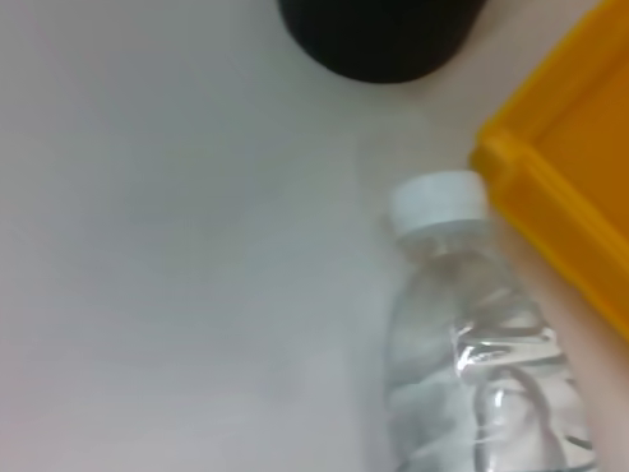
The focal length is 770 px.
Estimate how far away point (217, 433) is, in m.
0.26
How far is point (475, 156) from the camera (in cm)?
24.8
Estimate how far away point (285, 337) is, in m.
0.27
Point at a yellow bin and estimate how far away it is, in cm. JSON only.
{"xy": [605, 161], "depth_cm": 29.5}
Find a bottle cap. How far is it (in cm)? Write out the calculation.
Pixel: (435, 199)
Edge pixels: (391, 210), (485, 190)
Size in pixels = √((485 - 391)² + (210 - 190)²) = 96 px
Actual size ≈ 3.1 cm
Distance from the camera = focal length × actual size / size in pixels = 770 × 3.1 / 96 = 24.9 cm
